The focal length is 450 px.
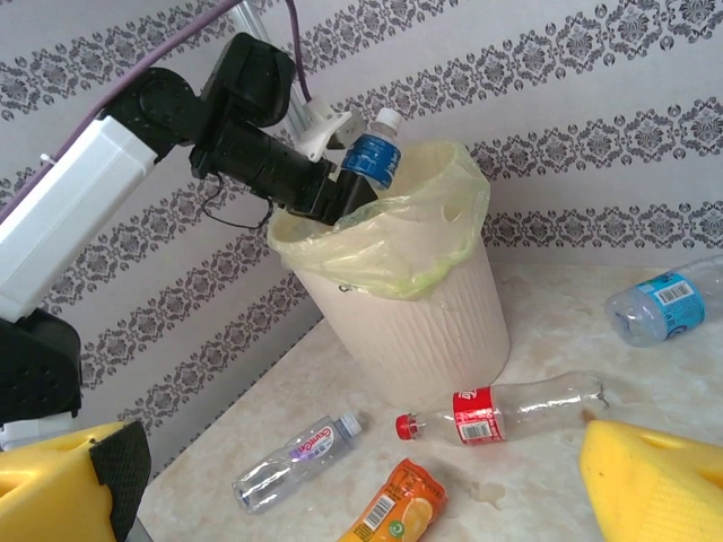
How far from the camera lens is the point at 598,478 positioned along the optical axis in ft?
0.288

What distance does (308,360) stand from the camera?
2.772ft

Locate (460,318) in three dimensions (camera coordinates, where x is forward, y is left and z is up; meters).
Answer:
(0.536, -0.119, -0.052)

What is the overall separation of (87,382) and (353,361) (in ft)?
1.449

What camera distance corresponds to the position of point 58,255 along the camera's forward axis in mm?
357

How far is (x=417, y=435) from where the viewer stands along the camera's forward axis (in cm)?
55.6

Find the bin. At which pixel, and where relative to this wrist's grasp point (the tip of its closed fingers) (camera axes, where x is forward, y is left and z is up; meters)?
(435,333), offset (0.437, -0.087, -0.034)

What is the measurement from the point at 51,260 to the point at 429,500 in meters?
0.411

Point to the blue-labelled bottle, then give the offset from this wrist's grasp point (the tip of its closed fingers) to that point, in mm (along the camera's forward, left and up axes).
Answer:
(368, 162), offset (393, -7, 160)

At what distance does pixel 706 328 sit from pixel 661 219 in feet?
0.531

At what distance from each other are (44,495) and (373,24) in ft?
2.594

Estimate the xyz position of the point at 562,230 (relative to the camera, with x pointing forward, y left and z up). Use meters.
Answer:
(0.721, -0.326, 0.073)

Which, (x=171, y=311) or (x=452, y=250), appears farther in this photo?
(x=171, y=311)

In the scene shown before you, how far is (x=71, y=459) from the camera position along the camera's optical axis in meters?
0.073

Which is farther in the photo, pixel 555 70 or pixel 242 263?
pixel 242 263

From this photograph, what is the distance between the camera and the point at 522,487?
465mm

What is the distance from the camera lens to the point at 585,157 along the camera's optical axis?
2.060ft

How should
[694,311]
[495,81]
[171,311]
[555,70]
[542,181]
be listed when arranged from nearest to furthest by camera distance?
1. [694,311]
2. [555,70]
3. [495,81]
4. [542,181]
5. [171,311]

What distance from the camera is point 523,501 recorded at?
0.453m
